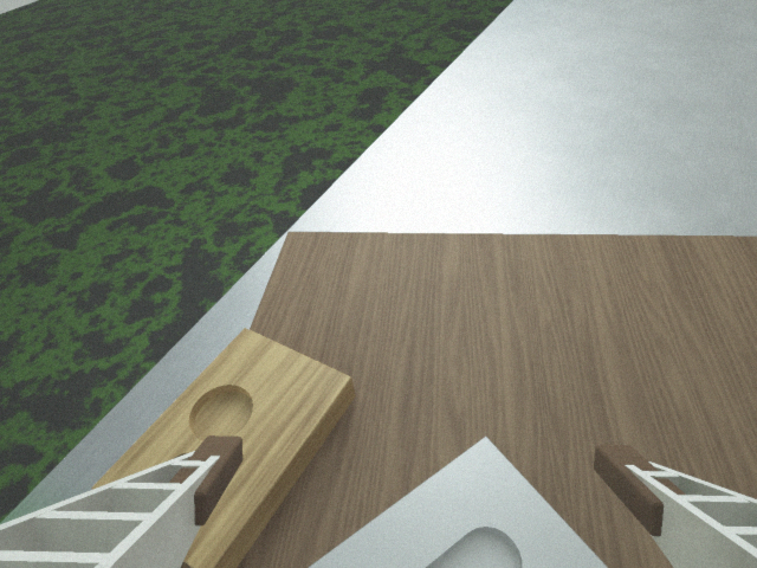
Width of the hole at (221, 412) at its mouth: 3.9 cm
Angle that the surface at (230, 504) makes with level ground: 0°
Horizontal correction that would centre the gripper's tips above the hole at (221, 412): 15.6 cm
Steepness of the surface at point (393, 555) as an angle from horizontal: 0°
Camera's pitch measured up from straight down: 45°
